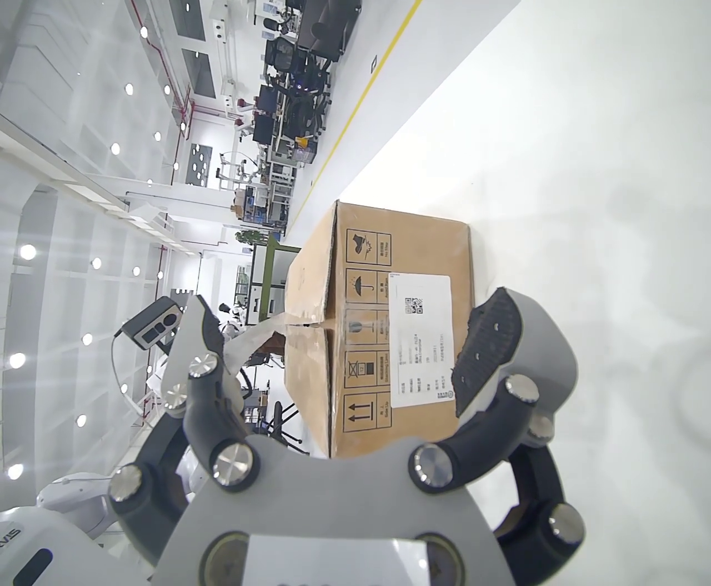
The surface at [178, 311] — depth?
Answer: roughly 339 mm
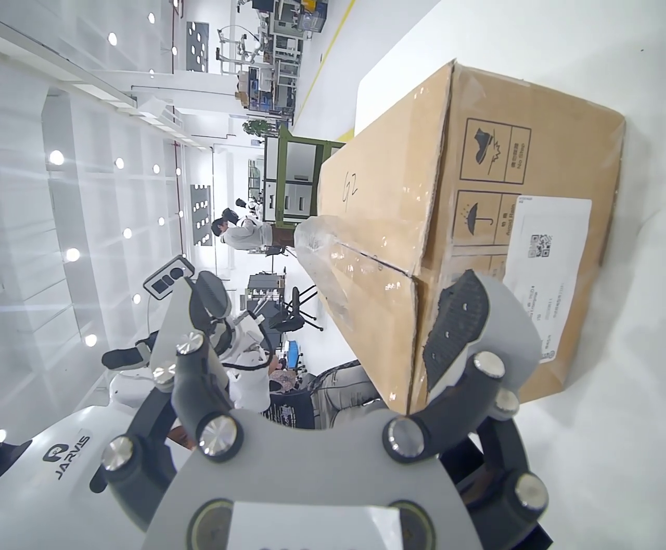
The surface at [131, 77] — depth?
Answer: roughly 4180 mm
